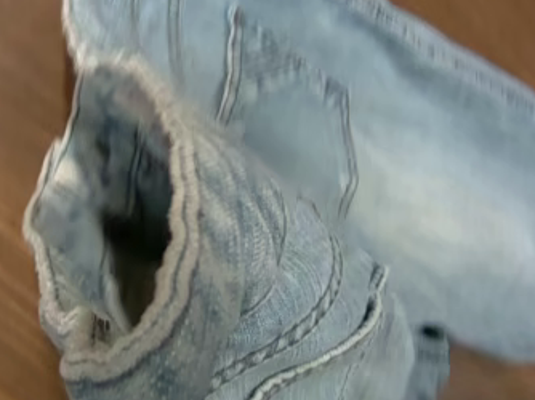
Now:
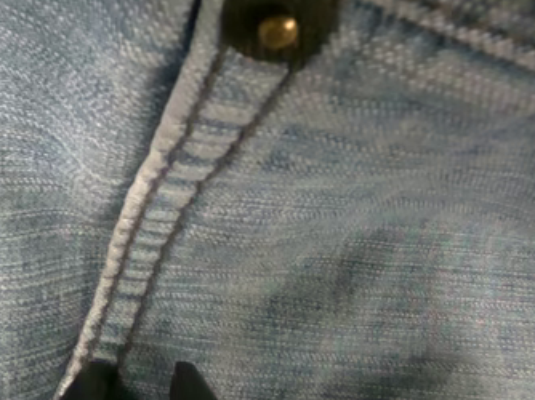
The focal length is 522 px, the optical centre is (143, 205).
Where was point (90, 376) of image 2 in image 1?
on the gripper
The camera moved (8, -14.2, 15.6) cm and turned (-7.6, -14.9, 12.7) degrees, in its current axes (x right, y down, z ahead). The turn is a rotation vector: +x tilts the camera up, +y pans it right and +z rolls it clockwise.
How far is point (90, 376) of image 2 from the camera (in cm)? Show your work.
In image 1: it moves with the camera, so can't triangulate
Depth by eye ≈ 8.6 cm
